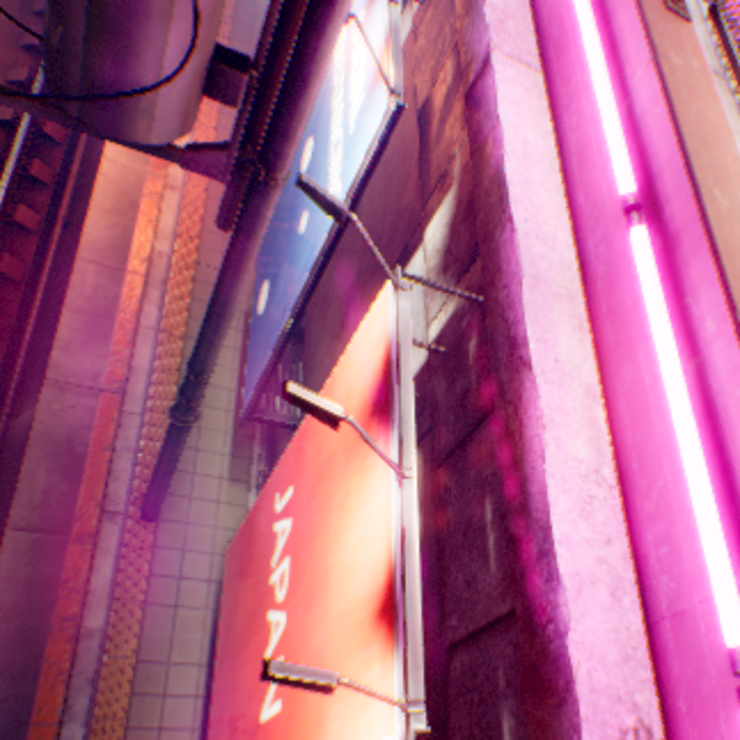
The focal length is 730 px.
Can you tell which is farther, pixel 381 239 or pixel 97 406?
pixel 97 406

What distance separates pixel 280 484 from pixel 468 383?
7.02 feet

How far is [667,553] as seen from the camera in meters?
3.06

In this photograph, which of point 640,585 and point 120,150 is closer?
point 640,585

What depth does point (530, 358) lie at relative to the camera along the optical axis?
11.8 feet

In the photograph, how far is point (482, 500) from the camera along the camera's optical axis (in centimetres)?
406

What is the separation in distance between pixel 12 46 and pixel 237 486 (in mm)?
9414

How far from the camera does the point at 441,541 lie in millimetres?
4446

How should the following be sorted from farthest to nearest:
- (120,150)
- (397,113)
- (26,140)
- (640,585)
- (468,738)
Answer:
(26,140)
(120,150)
(397,113)
(468,738)
(640,585)

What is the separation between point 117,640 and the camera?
803 centimetres

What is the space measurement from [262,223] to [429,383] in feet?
5.11

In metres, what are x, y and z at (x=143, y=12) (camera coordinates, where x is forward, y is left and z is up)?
(3.80, 1.01, 1.61)

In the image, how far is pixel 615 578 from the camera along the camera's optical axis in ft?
9.85

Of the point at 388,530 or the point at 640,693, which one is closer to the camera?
the point at 640,693

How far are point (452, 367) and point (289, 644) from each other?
2.13 meters

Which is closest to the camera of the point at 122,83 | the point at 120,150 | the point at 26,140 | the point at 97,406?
the point at 122,83

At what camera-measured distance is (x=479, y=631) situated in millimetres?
3780

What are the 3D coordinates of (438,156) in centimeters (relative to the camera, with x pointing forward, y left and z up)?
(615, -60, 167)

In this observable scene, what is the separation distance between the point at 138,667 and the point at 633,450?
6.52 m

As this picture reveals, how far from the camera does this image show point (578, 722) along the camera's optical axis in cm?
256

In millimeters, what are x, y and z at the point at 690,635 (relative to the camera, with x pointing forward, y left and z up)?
(2802, -1343, -1109)

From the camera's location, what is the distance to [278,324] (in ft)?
25.1

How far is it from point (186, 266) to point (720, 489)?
9.58m
